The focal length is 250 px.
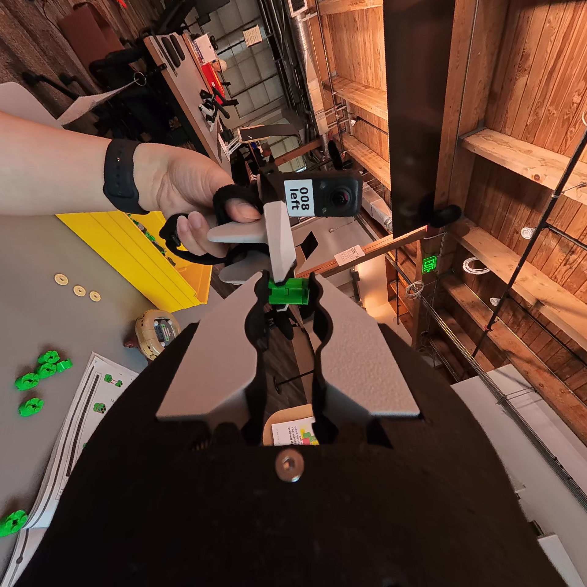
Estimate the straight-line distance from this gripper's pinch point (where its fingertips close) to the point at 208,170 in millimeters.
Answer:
127

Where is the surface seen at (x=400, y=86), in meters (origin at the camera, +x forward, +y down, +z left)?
(2.320, -1.945, -1.004)

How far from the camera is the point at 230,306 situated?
103 millimetres

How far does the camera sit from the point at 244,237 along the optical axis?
6.41 inches

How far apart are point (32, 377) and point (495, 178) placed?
4050 millimetres

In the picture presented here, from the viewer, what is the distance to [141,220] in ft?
1.955

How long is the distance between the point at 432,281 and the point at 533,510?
11.015ft

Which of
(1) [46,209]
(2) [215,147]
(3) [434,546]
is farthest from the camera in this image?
(2) [215,147]

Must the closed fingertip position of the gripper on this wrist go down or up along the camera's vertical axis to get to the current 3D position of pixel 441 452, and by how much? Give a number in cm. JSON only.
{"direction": "down", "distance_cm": 4.9}

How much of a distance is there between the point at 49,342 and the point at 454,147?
3855mm

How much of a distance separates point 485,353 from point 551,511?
2299mm

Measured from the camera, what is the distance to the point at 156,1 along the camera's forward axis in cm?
473.1

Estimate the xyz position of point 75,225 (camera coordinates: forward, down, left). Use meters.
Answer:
(0.406, -0.113, 0.359)

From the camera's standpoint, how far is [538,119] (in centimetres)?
224.2

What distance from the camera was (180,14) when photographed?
1.490 meters

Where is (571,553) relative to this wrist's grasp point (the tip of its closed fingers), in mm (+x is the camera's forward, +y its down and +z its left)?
(2583, 2905, -3087)

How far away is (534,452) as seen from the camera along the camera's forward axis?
328.9 cm

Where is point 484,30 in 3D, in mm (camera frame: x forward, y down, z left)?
(2188, -2340, -1693)

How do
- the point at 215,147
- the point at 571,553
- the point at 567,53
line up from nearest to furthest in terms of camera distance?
the point at 215,147 < the point at 567,53 < the point at 571,553

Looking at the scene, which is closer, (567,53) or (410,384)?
(410,384)

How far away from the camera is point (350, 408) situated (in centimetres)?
6.6

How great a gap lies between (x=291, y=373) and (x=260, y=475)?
4.628 meters

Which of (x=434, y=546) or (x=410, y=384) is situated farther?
(x=410, y=384)

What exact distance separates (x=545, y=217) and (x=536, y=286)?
109.0 centimetres

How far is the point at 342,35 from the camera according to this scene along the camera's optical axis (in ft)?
16.160

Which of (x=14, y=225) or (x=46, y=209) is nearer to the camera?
(x=46, y=209)

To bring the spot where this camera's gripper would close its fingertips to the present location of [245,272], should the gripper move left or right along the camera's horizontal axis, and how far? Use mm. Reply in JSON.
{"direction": "left", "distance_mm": 35}
